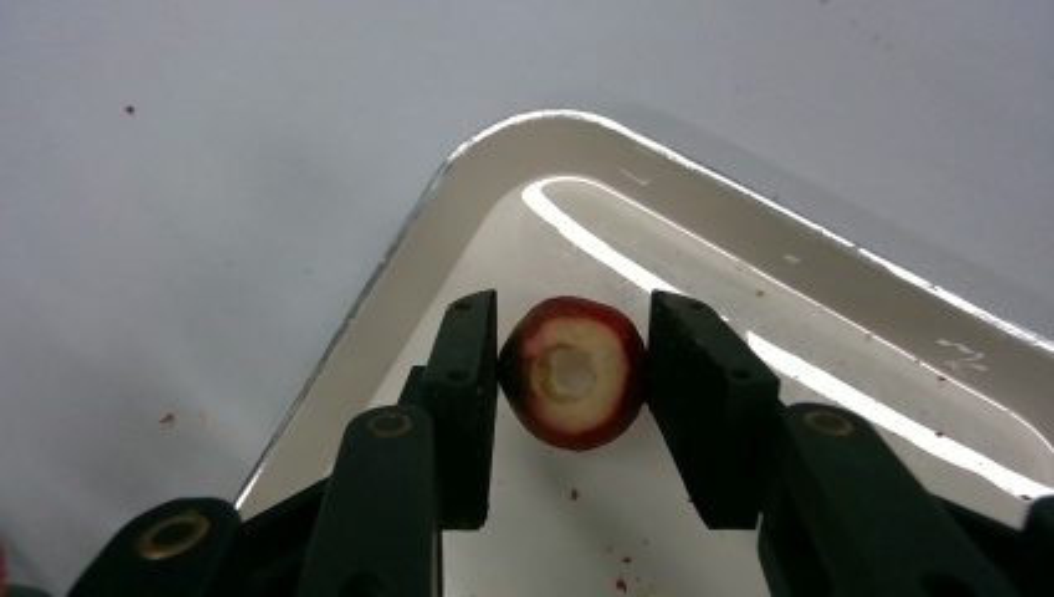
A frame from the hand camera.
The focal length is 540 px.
Q1. More than 0.4 in wide: is that true of the cored red fruit at (572, 351)?
A1. Yep

Q2. Which is farther from the spot the photo was taken from, the cored red fruit at (572, 351) or the metal tray?
A2. That would be the metal tray.

